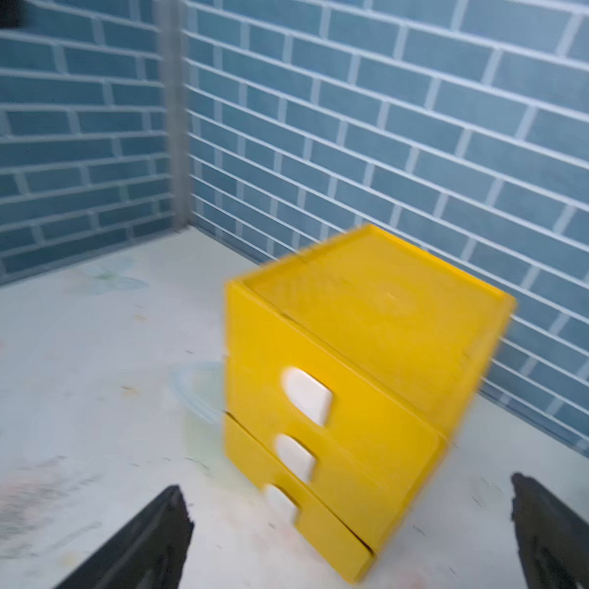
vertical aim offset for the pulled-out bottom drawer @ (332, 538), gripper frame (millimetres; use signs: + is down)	220
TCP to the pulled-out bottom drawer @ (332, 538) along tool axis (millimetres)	117
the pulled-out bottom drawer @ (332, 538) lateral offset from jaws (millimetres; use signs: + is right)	-10
